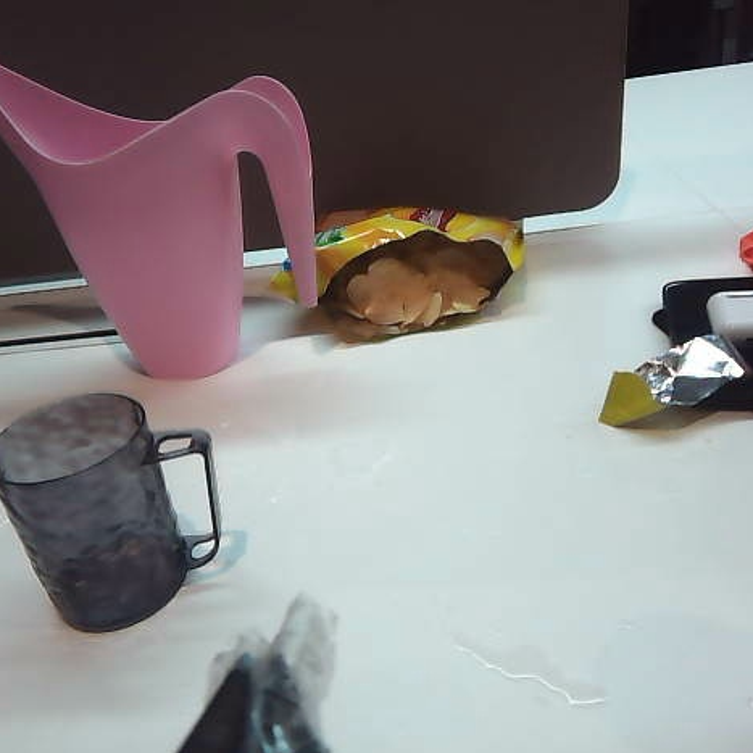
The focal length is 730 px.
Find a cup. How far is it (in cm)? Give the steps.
Pixel: (54, 455)
Edges: (69, 398), (169, 598)
Span in pixels = √((169 − 69)² + (598 − 398)²) = 224 px
Physical span ≈ 11.9 cm
Distance = focal length × physical span ÷ span in pixels = 730 × 11.9 ÷ 224 = 38.8 cm
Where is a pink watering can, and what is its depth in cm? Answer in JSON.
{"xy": [144, 200], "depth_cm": 50.3}
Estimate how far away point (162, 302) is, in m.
0.55
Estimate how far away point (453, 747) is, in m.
0.29
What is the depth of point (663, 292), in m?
0.58
